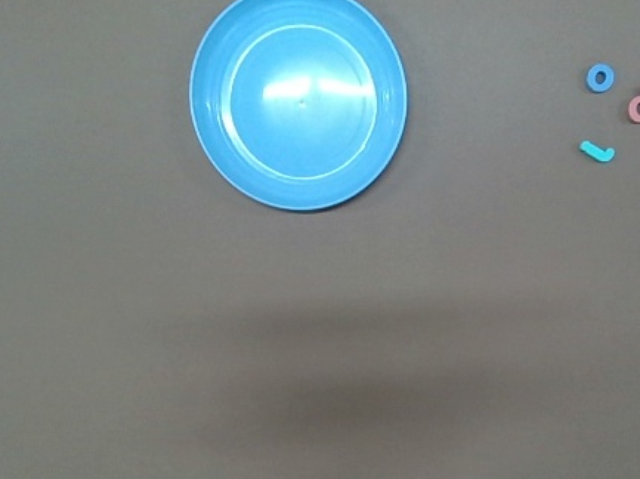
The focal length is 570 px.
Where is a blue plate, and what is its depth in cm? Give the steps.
Location: (299, 80)
Edges: (191, 96), (405, 96)
Size in pixels = 405 - 191 = 214 px
True size: about 19.6 cm
Depth = focal length * true size / size in pixels = 570 * 19.6 / 214 = 52.2 cm
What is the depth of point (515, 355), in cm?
59.6
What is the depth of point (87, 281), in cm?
57.6
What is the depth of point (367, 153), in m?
0.543
